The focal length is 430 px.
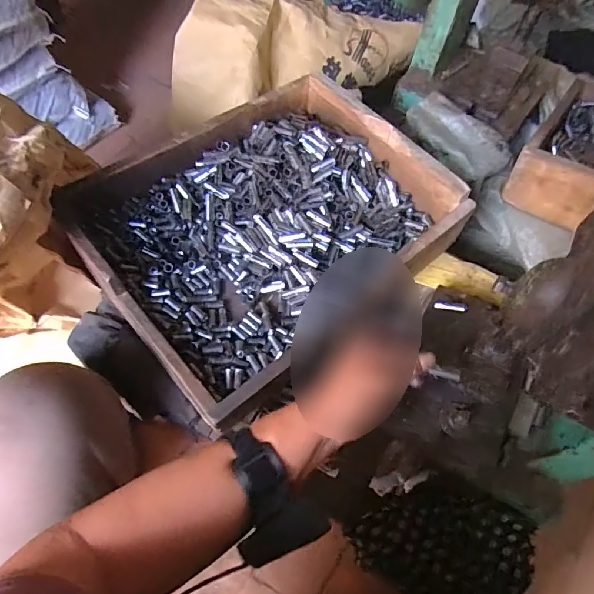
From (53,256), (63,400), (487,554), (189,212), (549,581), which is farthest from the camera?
(549,581)

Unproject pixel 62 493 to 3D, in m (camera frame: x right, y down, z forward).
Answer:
(-0.219, 0.183, 0.401)

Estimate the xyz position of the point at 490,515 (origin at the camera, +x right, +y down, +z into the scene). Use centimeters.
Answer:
(21.3, 24.0, 47.3)

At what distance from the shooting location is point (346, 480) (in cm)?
51.7

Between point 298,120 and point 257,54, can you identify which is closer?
point 298,120

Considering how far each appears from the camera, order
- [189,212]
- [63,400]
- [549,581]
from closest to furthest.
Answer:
1. [63,400]
2. [189,212]
3. [549,581]

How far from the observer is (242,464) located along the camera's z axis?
0.344m

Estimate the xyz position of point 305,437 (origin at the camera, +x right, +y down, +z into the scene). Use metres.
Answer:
(0.007, 0.118, 0.358)

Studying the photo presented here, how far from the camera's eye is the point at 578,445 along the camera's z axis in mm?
410

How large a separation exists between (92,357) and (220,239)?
0.230 m

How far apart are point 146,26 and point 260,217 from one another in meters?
1.391

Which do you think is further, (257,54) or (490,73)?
(257,54)

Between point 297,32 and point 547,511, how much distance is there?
0.910 metres

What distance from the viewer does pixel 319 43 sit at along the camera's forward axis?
0.878m

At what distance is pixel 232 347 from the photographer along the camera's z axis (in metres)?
0.535

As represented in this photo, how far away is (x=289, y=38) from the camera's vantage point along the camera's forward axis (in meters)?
0.870

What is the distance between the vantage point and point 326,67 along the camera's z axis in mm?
878

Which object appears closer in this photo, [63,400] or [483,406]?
[63,400]

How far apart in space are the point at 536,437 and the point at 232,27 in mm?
831

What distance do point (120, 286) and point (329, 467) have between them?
1.092ft

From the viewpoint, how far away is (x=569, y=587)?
0.796m

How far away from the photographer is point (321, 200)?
61.4 centimetres

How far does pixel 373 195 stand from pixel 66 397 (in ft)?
1.546
